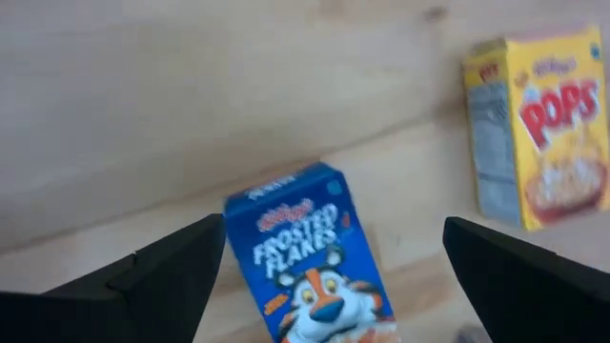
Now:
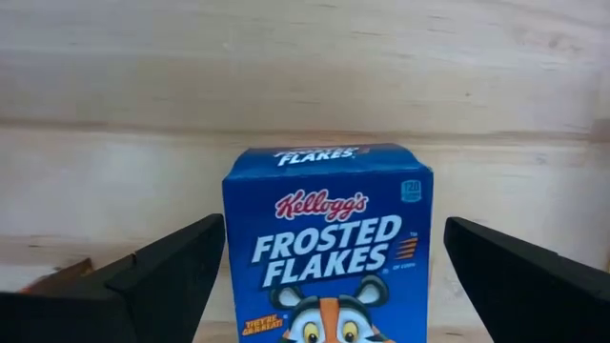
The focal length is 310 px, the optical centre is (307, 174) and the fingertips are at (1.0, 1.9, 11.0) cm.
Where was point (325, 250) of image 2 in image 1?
[298, 240]
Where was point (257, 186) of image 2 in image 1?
[243, 216]
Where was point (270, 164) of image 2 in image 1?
[247, 200]
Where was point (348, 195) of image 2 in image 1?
[299, 202]
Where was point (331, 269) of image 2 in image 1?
[305, 251]
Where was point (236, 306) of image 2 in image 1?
[255, 297]
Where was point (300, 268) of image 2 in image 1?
[286, 257]
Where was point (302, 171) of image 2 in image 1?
[267, 198]
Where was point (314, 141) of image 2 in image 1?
[268, 176]
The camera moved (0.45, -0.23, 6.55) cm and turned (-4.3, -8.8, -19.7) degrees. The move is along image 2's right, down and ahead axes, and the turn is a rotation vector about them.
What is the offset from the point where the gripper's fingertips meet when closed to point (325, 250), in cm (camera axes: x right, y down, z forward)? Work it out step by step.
In image 1: (298, 240)
Lens distortion: small
Without the rotation = (298, 240) rotated by (4.3, 8.8, 19.7) degrees = (327, 218)
Shift in y = 218 - 250 = -32 px
Pixels from centre = 218 - 174 = 44 px
Depth = (focal length · move down - pixels from centre · move ahead) / shift = (310 · (-0.23) - 44 · 6.55) / (-32) = (-71.3 - 288.2) / (-32) = -359.5 / (-32) = 11.2 cm
Right of the camera = (x - centre x) · depth / focal length = (325 - 307) · 11.2 / 310 = 0.7 cm
Down from the camera = (y - centre y) · depth / focal length = (250 - 174) · 11.2 / 310 = 2.7 cm
Offset = (right, down, depth) - fingertips = (0.7, 2.7, 11.2) - (1.0, 1.9, 11.0) = (-0.3, 0.8, 0.2) cm
Between the fingers? yes
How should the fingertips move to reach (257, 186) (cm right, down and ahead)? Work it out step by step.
In image 1: (243, 216)
Lens distortion: small
Without the rotation = (243, 216) rotated by (4.3, 8.8, 19.7) degrees = (285, 177)
Shift in x = 285 - 257 = 28 px
Pixels from centre = 285 - 307 = -22 px
Depth = (focal length · move right - pixels from centre · move ahead) / shift = (310 · 0.45 - (-22) · 6.55) / 28 = (139.5 - (-144.1)) / 28 = 283.6 / 28 = 10.1 cm
Right of the camera = (x - centre x) · depth / focal length = (257 - 307) · 10.1 / 310 = -1.6 cm
Down from the camera = (y - centre y) · depth / focal length = (186 - 174) · 10.1 / 310 = 0.4 cm
Offset = (right, down, depth) - fingertips = (-1.6, 0.4, 10.1) - (1.0, 1.9, 11.0) = (-2.6, -1.5, -0.9) cm
Between the fingers? maybe
